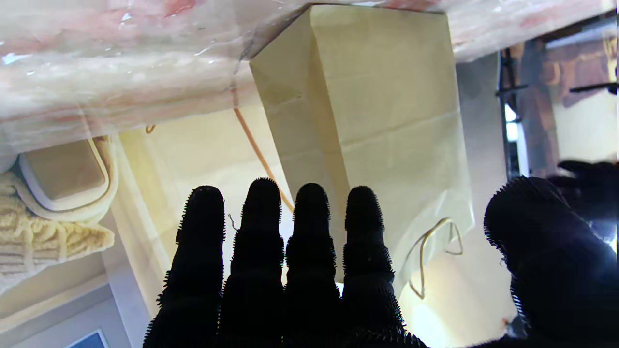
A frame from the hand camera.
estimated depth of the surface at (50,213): 42.0 cm
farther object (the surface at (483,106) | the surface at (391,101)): the surface at (483,106)
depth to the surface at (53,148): 42.7 cm
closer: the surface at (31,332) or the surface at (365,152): the surface at (365,152)
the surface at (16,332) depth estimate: 35.3 cm
